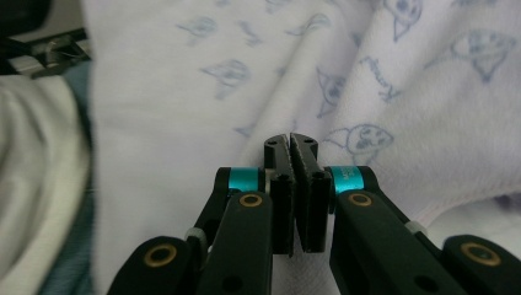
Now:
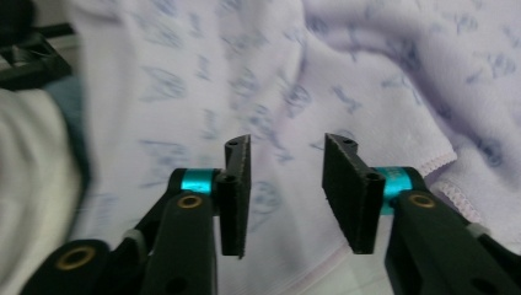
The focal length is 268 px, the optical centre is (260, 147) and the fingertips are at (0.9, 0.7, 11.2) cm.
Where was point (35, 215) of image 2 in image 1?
[44, 194]
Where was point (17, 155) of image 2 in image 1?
[30, 135]
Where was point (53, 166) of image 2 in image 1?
[64, 145]
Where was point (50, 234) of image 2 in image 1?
[61, 213]
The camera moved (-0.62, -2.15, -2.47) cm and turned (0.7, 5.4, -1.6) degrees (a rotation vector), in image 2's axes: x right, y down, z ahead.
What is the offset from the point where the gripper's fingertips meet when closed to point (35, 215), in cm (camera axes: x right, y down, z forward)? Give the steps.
Match in image 1: (44, 194)
Lens distortion: small
Without the rotation = (44, 194) rotated by (-0.7, -5.4, 1.6) degrees = (-3, 195)
Shift in x = -3 - 35 = -38 px
Pixels from centre = -3 - 260 = -263 px
Depth = (focal length · move right - pixels from centre · move ahead) / shift = (268 · (-0.62) - (-263) · (-2.47)) / (-38) = (-166.16 - 649.61) / (-38) = -815.77 / (-38) = 21.5 cm
Right of the camera ≈ -18.3 cm
Down from the camera ≈ 5.6 cm
Offset = (right, down, depth) - fingertips = (-18.3, 5.6, 21.5) - (0.9, 0.7, 11.2) = (-19.2, 4.9, 10.3) cm
Between the fingers? no
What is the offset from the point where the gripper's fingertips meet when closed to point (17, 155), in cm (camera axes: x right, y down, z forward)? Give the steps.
Match in image 1: (30, 135)
Lens distortion: small
Without the rotation = (30, 135) rotated by (-0.7, -5.4, 1.6) degrees = (-17, 130)
Shift in x = -17 - 17 = -34 px
Pixels from centre = -17 - 260 = -277 px
Depth = (focal length · move right - pixels from centre · move ahead) / shift = (268 · (-0.62) - (-277) · (-2.47)) / (-34) = (-166.16 - 684.19) / (-34) = -850.35 / (-34) = 25.0 cm
Right of the camera = (x - centre x) · depth / focal length = (17 - 260) · 25.0 / 268 = -22.7 cm
Down from the camera = (y - centre y) · depth / focal length = (155 - 147) · 25.0 / 268 = 0.7 cm
Offset = (right, down, depth) - fingertips = (-22.7, 0.7, 25.0) - (0.9, 0.7, 11.2) = (-23.6, 0.0, 13.8) cm
Between the fingers? no
